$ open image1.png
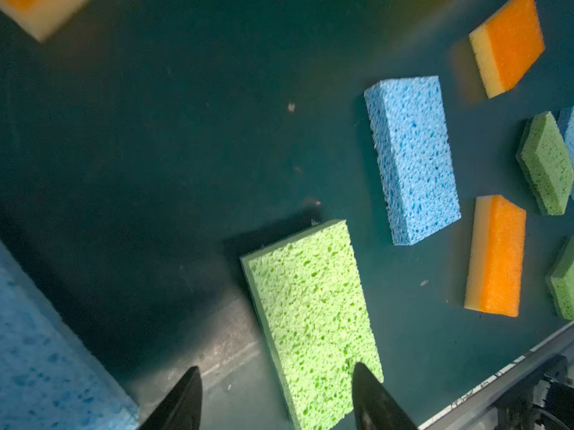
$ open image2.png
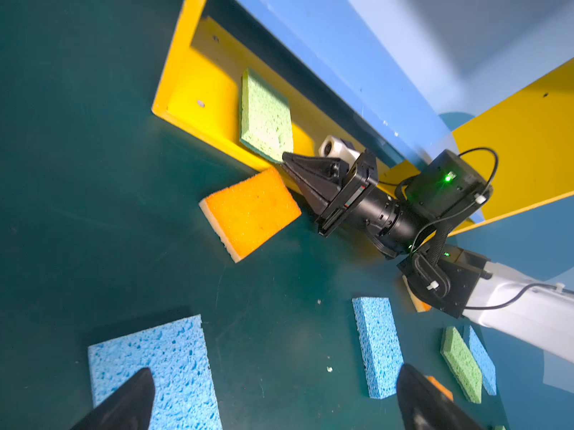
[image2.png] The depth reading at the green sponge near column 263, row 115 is 0.304 m.
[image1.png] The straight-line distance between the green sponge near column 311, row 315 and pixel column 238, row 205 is 0.076 m.
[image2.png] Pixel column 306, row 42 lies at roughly 0.203 m from the camera.
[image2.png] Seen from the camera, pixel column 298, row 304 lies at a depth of 0.278 m.
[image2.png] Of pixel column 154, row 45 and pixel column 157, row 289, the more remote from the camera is pixel column 154, row 45.
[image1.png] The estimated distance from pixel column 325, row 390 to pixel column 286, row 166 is 0.134 m.
